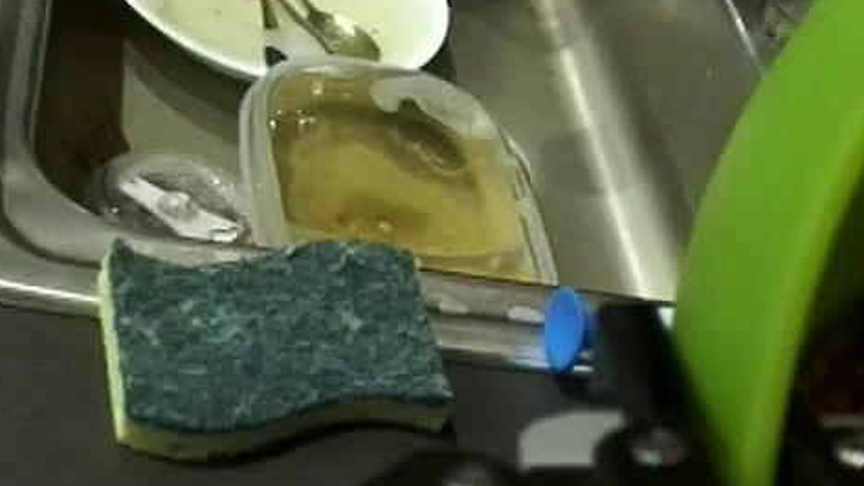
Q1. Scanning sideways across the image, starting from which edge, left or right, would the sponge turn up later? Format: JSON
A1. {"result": "right"}

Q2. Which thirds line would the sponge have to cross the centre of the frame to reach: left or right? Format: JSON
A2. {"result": "right"}

